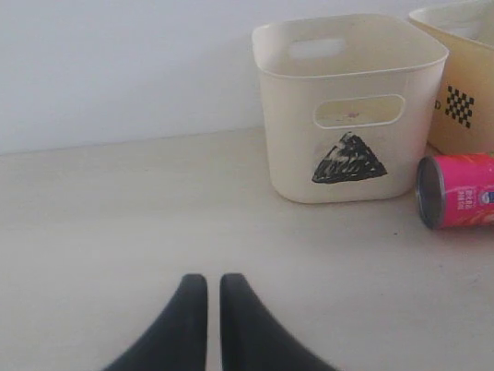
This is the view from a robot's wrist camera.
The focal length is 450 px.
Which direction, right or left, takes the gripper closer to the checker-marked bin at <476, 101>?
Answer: right
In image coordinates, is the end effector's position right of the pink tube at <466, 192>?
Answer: No
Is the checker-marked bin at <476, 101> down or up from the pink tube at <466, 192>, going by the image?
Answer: up
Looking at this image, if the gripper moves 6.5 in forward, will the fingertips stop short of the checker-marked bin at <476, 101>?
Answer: Yes
